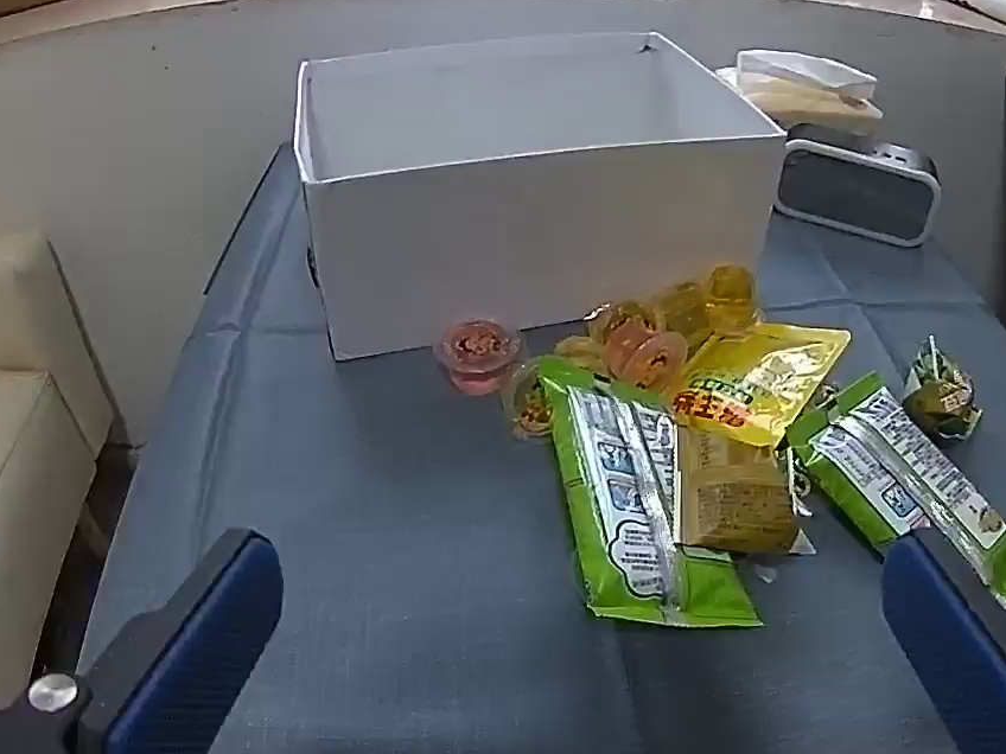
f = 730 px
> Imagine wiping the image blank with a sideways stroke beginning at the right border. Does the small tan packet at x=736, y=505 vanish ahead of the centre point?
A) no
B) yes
B) yes
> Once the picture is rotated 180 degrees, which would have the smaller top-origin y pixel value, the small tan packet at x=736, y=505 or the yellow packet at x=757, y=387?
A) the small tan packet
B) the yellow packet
A) the small tan packet
